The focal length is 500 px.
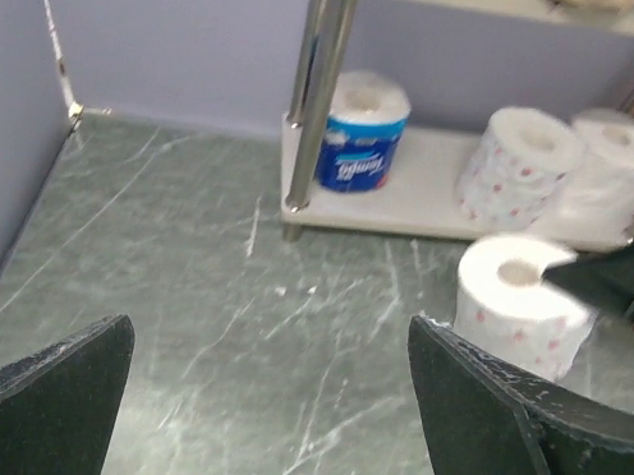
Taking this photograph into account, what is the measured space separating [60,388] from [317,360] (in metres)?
0.490

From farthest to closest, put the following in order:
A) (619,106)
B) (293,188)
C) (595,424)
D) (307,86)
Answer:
(619,106) → (307,86) → (293,188) → (595,424)

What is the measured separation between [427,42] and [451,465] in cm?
67.6

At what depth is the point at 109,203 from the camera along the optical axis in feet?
2.130

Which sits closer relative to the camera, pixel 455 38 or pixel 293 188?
pixel 293 188

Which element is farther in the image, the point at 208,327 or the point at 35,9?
the point at 35,9

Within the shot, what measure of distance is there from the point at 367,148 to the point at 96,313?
0.361 meters

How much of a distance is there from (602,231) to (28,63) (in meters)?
0.775

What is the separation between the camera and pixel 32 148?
0.640 metres

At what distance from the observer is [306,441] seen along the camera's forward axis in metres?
0.502

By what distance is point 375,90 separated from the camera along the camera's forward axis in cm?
60.0

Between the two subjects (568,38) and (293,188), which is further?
(568,38)

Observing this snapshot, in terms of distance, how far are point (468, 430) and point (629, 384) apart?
635mm

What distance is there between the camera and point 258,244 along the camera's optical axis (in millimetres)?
651

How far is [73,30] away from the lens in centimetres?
67.5

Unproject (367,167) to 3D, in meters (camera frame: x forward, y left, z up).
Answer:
(0.606, -0.059, 0.082)

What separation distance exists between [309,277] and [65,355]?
539 mm

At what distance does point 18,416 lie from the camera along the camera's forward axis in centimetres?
7.3

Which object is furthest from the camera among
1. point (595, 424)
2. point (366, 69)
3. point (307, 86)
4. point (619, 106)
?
point (619, 106)

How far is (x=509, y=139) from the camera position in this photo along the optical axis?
582mm

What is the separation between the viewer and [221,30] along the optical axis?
26.72 inches

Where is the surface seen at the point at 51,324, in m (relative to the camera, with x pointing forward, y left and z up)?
(0.529, 0.292, -0.096)

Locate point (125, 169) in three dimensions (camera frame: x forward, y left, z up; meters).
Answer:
(0.693, 0.268, 0.096)
